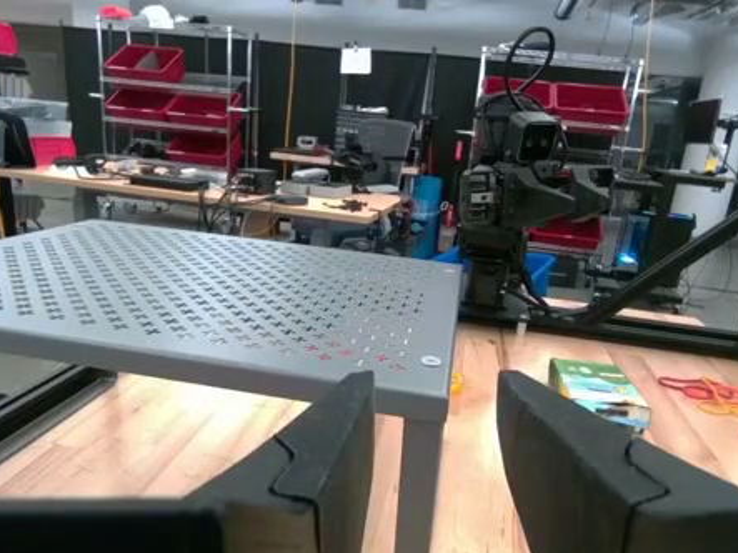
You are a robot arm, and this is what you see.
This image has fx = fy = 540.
The distance from the fingertips to the grey box at pixel (185, 300) is 21.8 centimeters.
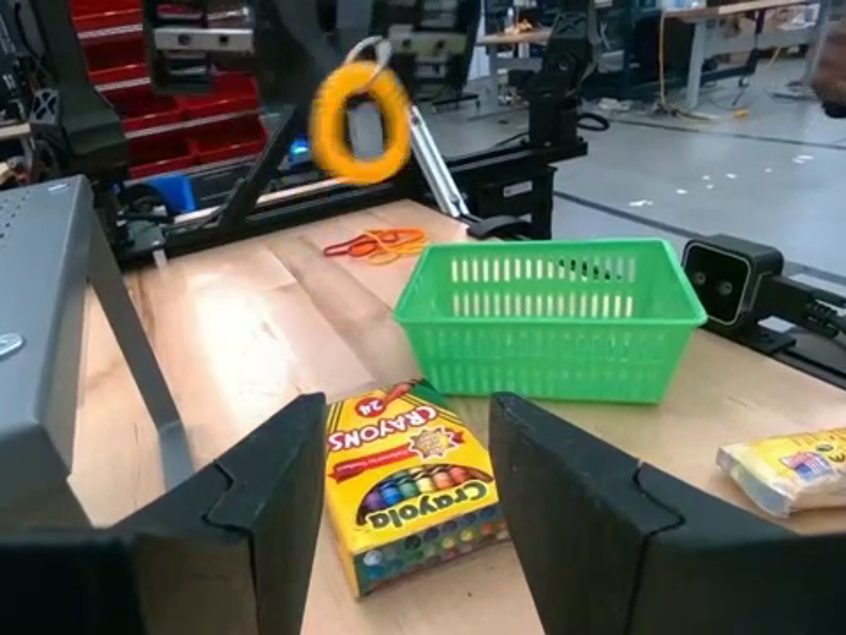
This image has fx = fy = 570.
The distance from the fingertips to the crayon box at pixel (406, 485) is 13.9 centimeters.
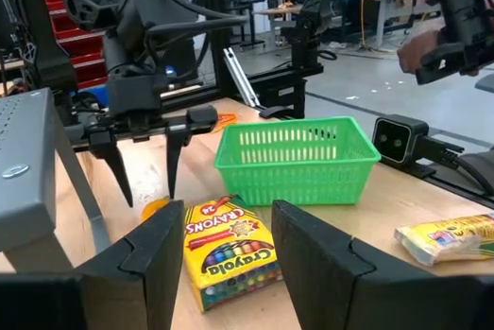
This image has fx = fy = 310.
The distance from the fingertips to the yellow-and-green cardboard crayon box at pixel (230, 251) is 13.9 centimeters.
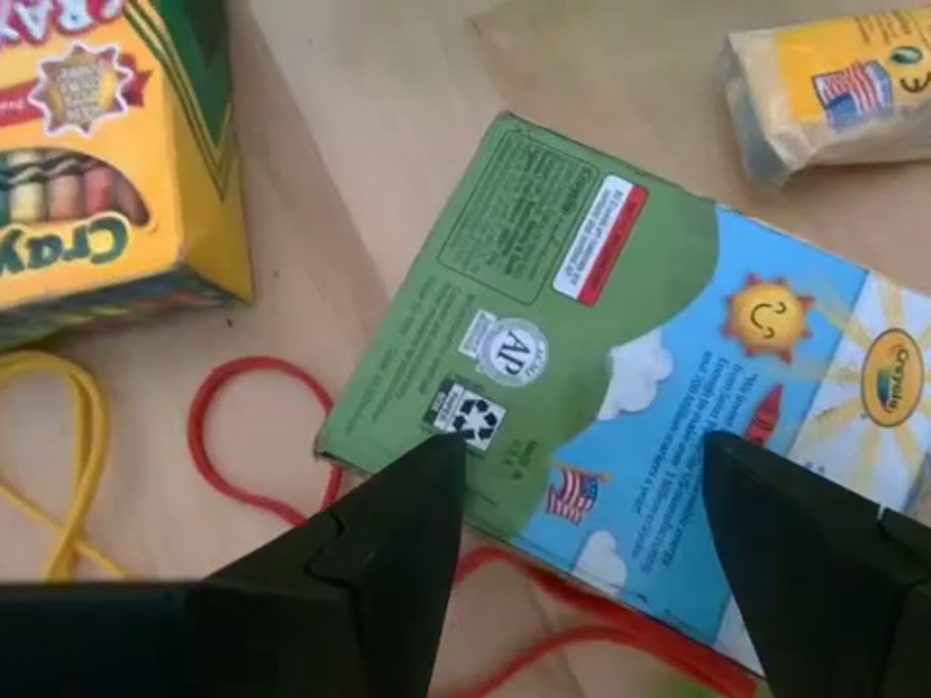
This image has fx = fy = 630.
The distance from the fingertips to the yellow crayon box at pixel (43, 175) is 12.3 centimeters.
